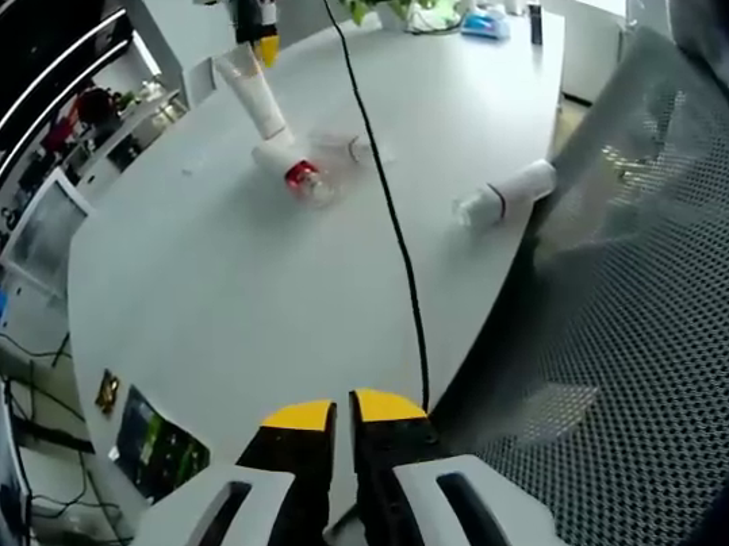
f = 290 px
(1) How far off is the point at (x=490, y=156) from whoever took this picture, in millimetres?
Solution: 298 mm.
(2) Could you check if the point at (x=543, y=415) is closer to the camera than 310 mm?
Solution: Yes.
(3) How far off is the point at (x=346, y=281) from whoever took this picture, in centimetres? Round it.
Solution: 26 cm.
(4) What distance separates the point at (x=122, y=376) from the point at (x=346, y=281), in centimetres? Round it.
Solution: 32 cm.
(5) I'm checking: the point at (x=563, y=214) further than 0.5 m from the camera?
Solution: No.
